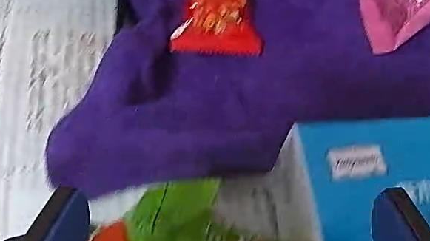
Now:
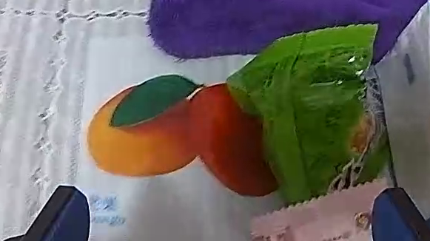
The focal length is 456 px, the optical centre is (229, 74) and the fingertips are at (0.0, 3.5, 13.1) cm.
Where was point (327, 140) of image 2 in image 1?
out of view
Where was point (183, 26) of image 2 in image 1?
[78, 177]
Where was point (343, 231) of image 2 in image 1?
out of view
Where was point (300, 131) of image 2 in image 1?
out of view
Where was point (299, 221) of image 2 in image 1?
out of view
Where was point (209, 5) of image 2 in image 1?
[93, 160]
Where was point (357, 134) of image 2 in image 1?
out of view
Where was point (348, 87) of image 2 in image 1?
[197, 240]
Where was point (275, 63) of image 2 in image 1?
[143, 217]
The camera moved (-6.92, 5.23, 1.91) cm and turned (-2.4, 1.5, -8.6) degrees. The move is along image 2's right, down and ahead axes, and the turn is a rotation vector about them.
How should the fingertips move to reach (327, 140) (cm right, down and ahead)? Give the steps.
Match in image 1: out of view, so can't triangulate
Depth by eye ≈ 16.2 cm
Right of the camera = (x − centre x) × depth / focal length = (327 − 229) × 16.2 / 456 = 3.5 cm
Down from the camera = (y − centre y) × depth / focal length = (140 − 74) × 16.2 / 456 = 2.3 cm
Offset = (right, down, depth) − fingertips = (3.5, 2.3, 16.2) − (0.0, 3.5, 13.1) = (3.5, -1.2, 3.1) cm
Is that point where the fingertips would close? no
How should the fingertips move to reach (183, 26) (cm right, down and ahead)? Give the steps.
Match in image 1: (78, 177)
Lens distortion: too large to triangulate
Depth by eye ≈ 19.7 cm
Right of the camera = (x − centre x) × depth / focal length = (183 − 229) × 19.7 / 456 = -2.0 cm
Down from the camera = (y − centre y) × depth / focal length = (26 − 74) × 19.7 / 456 = -2.1 cm
Offset = (right, down, depth) − fingertips = (-2.0, -2.1, 19.7) − (0.0, 3.5, 13.1) = (-2.0, -5.6, 6.6) cm
Is that point where the fingertips would close? no
